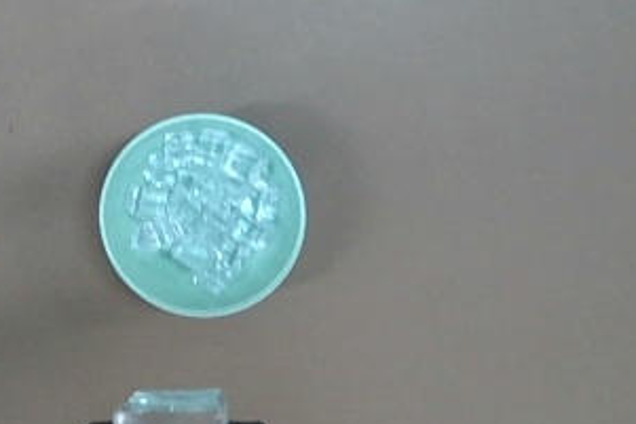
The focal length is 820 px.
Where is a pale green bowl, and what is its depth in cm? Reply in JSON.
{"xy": [155, 277], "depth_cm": 56.1}
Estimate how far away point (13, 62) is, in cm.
57.2
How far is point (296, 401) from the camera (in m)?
0.605
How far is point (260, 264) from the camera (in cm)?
55.6
